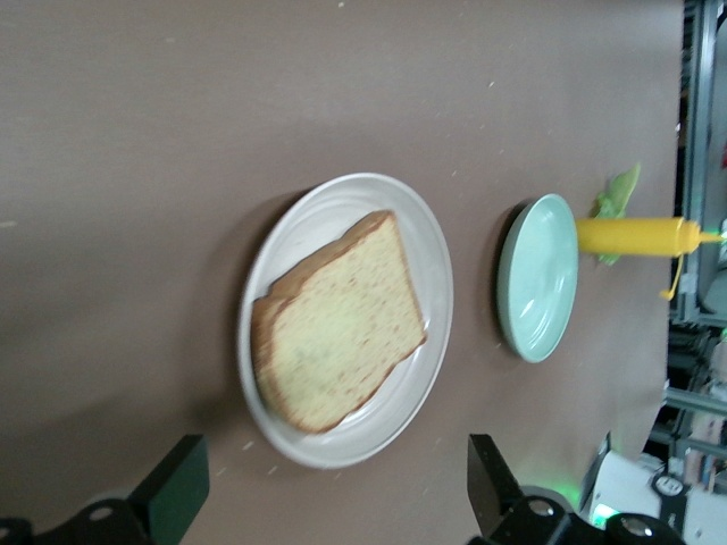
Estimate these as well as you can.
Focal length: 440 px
Q1. Please check if the fingers are aligned to the slice at 336,323 within 0.41 inches. (Y/N)
A1. N

Q2. From the wrist cam's point of view, where is the plate at 324,215 relative to the gripper's aim, horizontally and vertically?
A2. left by 0.7 inches, up by 3.6 inches

Q3. how far in front of the tool tip is the slice at 336,323, along the approach
A3. about 4.9 inches

